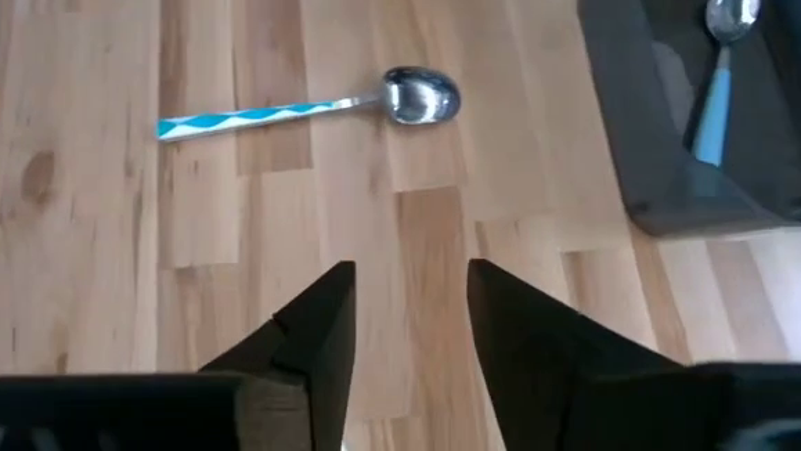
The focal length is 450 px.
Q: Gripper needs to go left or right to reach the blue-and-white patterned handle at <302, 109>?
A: Going by the photo, left.
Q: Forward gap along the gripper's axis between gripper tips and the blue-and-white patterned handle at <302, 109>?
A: 16.7 centimetres from the fingertips.
